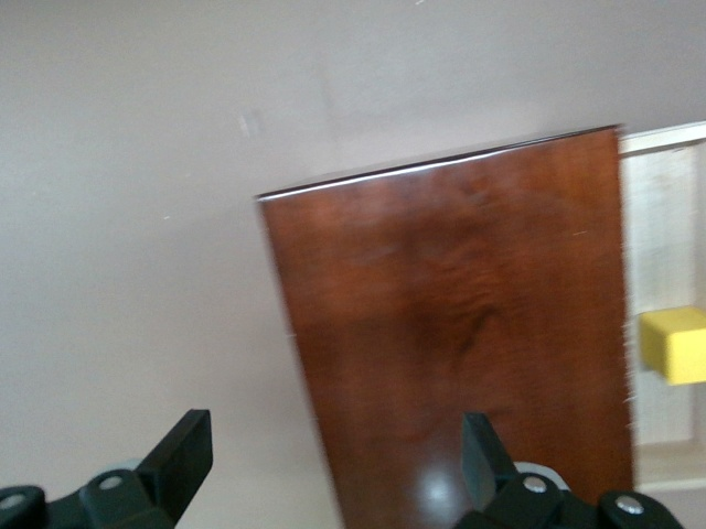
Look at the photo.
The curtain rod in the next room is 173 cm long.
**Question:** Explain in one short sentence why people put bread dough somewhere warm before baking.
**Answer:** Warmth helps the yeast work so the dough rises.

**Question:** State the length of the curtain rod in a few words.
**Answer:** 173 cm long

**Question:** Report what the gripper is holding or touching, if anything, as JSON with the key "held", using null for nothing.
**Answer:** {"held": null}

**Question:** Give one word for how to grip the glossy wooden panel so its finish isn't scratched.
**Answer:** Gently

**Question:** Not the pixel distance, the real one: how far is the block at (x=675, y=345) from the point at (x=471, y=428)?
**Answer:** Approx. 328 mm.

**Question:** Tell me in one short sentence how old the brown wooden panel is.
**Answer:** I can't tell the panel's age from the photo.

